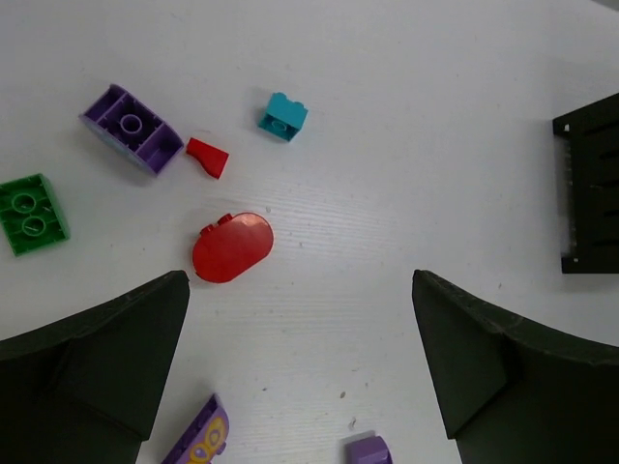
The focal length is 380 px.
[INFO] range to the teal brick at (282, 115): 30 centimeters
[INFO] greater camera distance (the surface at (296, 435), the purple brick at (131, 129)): the surface at (296, 435)
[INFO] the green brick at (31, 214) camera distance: 25 centimeters
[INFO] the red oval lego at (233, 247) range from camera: 28 centimeters
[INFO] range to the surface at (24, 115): 26 centimeters
